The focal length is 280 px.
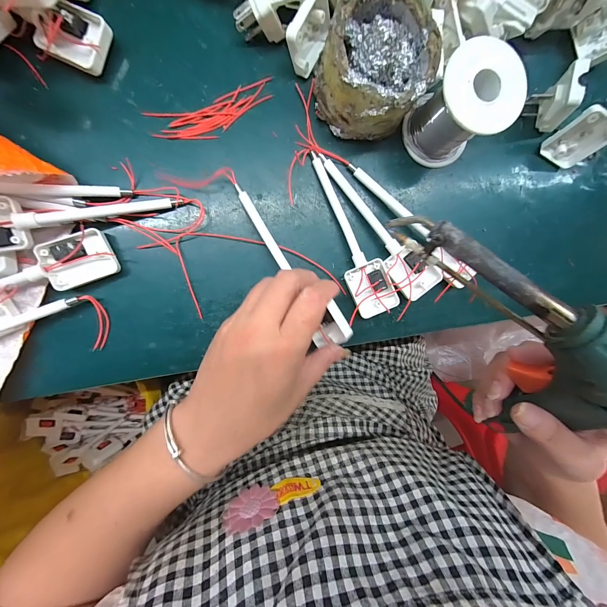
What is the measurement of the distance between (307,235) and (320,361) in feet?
0.38

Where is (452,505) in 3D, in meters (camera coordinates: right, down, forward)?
(0.106, 0.143, 0.199)

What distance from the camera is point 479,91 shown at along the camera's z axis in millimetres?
209

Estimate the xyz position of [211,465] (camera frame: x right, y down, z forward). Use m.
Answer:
(-0.061, 0.107, 0.186)

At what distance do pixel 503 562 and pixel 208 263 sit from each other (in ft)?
0.97

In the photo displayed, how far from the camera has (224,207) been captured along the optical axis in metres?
0.25

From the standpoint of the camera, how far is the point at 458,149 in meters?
0.27

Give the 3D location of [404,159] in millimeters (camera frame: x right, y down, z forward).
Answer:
(97, -138, 270)

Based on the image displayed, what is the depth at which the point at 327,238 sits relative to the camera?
0.869 feet

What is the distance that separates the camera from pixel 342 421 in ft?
0.97

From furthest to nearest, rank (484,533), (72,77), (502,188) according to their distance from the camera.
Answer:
(502,188)
(72,77)
(484,533)

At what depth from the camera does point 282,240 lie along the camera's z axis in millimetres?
260

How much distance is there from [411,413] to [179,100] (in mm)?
409

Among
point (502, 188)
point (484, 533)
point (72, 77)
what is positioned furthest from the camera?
point (502, 188)

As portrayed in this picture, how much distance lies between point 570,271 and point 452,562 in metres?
0.31

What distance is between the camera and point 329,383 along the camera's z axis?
34.1cm

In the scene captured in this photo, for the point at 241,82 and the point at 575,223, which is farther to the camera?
the point at 575,223

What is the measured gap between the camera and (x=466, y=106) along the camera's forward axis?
0.21 meters

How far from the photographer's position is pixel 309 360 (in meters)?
0.22

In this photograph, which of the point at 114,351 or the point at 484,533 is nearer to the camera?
the point at 484,533

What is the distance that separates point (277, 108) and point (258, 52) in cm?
4.9

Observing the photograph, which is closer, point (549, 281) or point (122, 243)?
point (122, 243)
